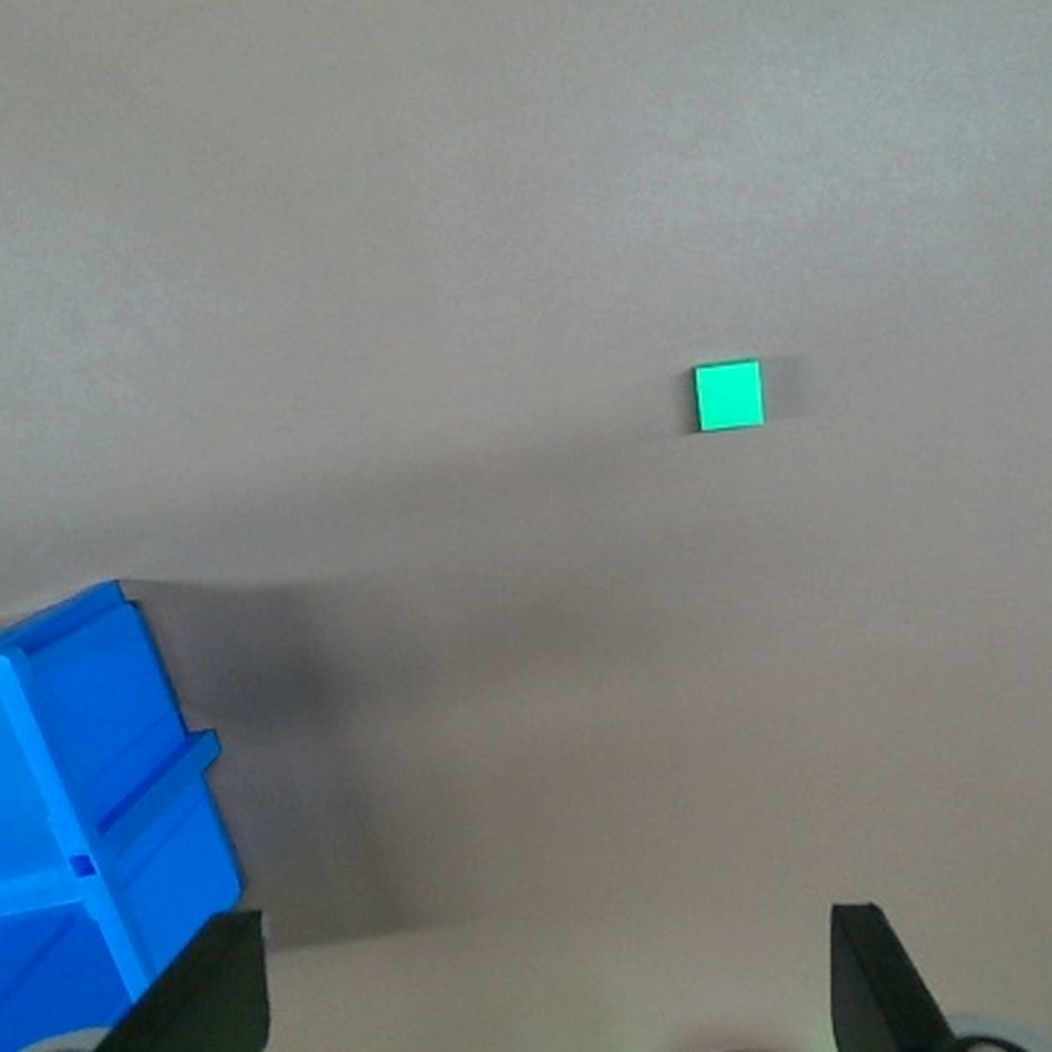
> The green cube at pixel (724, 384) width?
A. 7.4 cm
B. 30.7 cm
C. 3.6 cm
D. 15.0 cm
C
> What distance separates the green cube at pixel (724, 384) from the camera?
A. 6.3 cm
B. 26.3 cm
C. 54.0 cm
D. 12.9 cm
C
